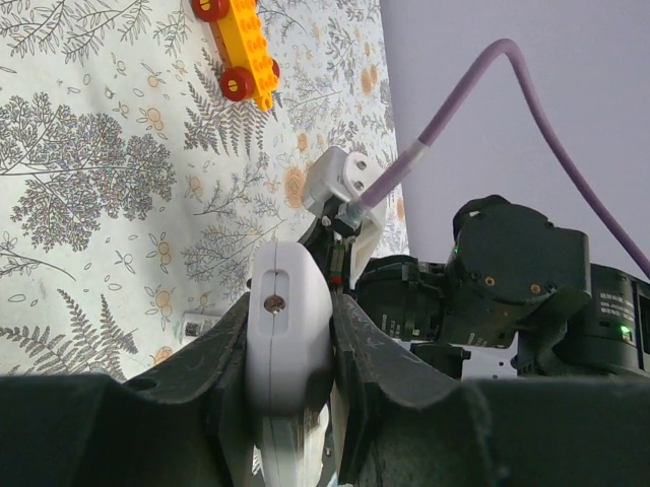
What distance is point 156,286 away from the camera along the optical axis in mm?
307

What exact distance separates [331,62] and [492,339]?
1.366 ft

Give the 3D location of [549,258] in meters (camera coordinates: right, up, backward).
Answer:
(0.116, -0.008, -0.229)

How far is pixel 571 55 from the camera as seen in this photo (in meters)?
0.662

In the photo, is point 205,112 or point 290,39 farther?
point 290,39

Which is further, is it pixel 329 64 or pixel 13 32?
pixel 329 64

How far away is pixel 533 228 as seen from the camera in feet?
0.772

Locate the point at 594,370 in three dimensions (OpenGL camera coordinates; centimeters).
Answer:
(16.2, -7.7, -26.7)

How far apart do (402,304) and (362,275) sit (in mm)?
33

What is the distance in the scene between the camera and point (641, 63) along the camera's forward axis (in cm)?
63.1

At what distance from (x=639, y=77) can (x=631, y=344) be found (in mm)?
539

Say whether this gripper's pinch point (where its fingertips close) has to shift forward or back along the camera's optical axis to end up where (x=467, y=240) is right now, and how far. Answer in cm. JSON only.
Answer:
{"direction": "forward", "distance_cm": 8.3}

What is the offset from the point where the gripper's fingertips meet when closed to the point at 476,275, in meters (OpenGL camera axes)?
(0.086, 0.004, -0.077)

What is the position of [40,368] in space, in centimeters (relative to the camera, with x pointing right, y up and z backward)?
(-15.8, -7.0, -23.3)

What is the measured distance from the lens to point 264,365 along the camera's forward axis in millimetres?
96

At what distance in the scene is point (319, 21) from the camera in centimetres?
53.9

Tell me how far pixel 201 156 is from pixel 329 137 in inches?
9.42

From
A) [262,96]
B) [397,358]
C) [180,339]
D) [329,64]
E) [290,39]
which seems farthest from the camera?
[329,64]

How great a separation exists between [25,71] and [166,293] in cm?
16.2

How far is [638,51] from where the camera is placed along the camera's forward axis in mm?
628

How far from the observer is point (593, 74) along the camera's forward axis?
0.658m

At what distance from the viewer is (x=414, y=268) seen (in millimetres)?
298

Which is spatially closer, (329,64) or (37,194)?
(37,194)

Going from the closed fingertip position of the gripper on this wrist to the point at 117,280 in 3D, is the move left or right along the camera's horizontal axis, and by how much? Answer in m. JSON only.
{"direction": "left", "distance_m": 0.127}

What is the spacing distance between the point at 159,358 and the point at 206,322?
0.153 feet

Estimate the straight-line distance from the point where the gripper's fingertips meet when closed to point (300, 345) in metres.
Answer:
0.051

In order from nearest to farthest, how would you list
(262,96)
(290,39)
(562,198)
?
(262,96) → (290,39) → (562,198)
